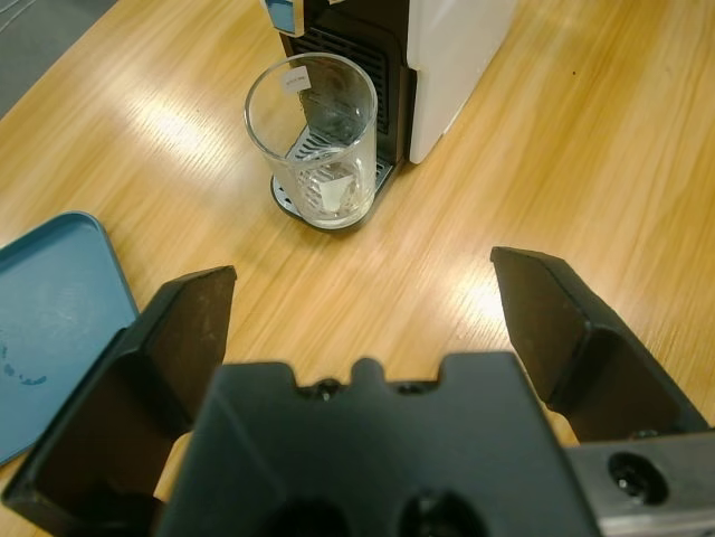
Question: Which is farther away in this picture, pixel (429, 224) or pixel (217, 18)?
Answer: pixel (217, 18)

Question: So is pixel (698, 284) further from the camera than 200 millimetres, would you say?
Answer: yes

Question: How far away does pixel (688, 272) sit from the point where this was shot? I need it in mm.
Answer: 250 millimetres

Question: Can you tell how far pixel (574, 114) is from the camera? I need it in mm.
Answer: 294 millimetres

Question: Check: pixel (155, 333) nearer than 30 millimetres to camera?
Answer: no

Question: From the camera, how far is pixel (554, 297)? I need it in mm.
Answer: 82 millimetres

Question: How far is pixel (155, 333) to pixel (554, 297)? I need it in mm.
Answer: 95 millimetres

